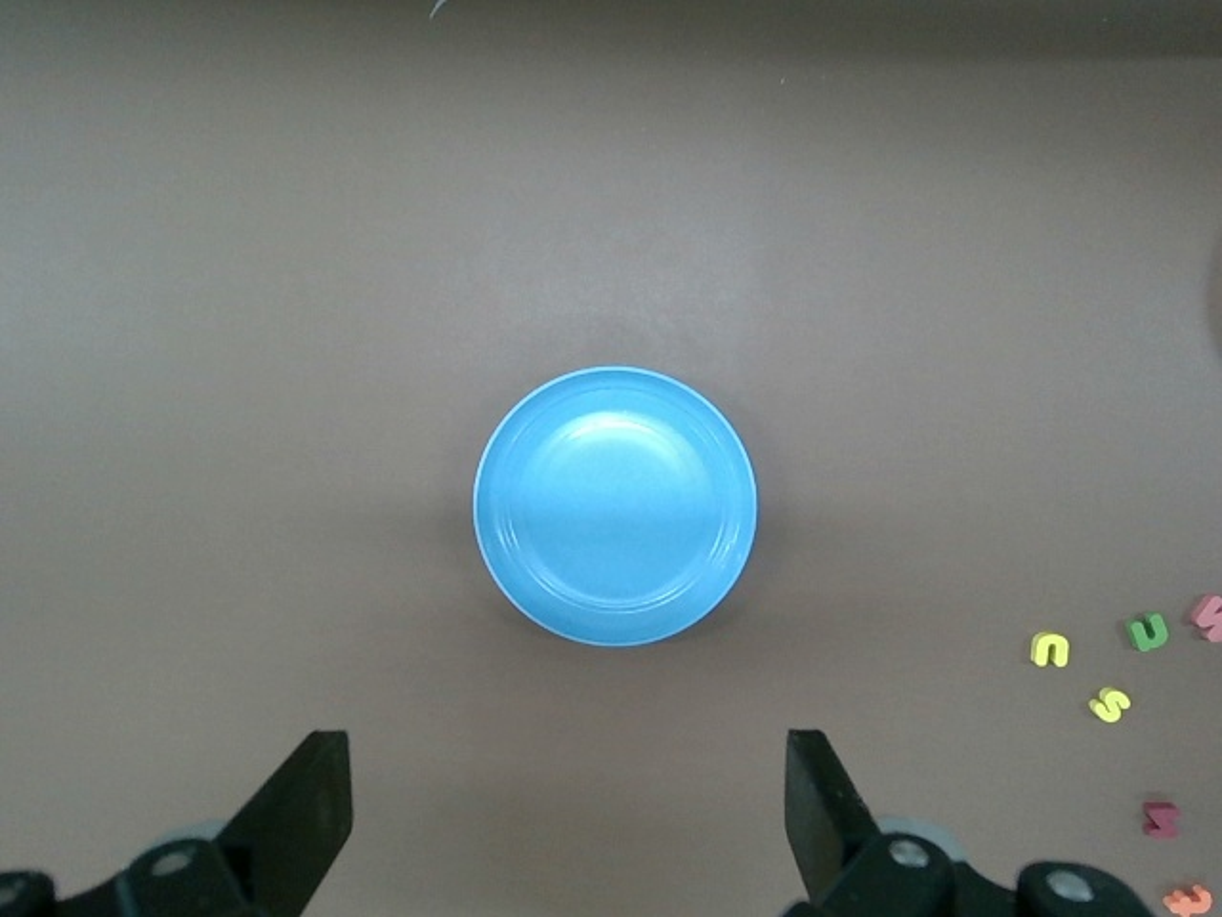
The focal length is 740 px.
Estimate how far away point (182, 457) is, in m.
0.542
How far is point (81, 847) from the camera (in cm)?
57.4
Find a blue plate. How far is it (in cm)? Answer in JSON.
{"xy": [613, 482], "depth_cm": 53.1}
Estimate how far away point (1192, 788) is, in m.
0.555
